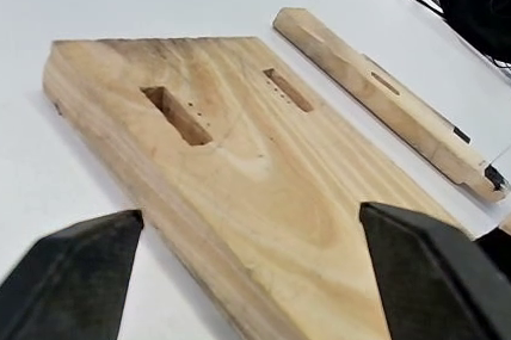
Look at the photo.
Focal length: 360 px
Q1. The board near <420, 127> length? A rough figure will do.
A1. 279 millimeters

Q2. Please tell me the depth of the board near <420, 127> as seen from the camera. A rough figure will do.
A2. 336 millimeters

